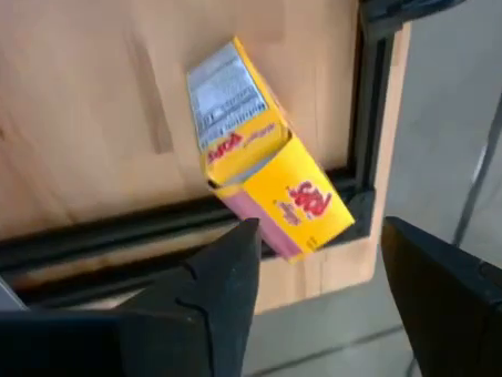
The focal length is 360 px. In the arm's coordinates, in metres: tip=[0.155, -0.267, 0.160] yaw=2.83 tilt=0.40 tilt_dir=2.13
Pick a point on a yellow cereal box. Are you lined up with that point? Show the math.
Yellow cereal box: pixel (268, 181)
Spot straight below the gripper: (289, 163)
Offset right in the image: about -0.010 m
Offset up in the image: about -0.006 m
Image right, in the arm's axes = (cos(yaw), sin(yaw)) = (cos(2.83), sin(2.83)) = (-0.952, 0.307)
Image up, in the arm's axes = (-sin(yaw), cos(yaw)) = (-0.307, -0.952)
Move = offset right * image right + offset up * image up = -0.010 * (-0.952, 0.307) + (-0.006) * (-0.307, -0.952) = (0.011, 0.003) m
New position = tip + move = (0.155, -0.267) + (0.011, 0.003) = (0.166, -0.264) m
Distance to move = sqrt(0.011^2 + 0.003^2) = 0.011 m
Lined up (within 0.02 m)? 0.011 < 0.02, so yes
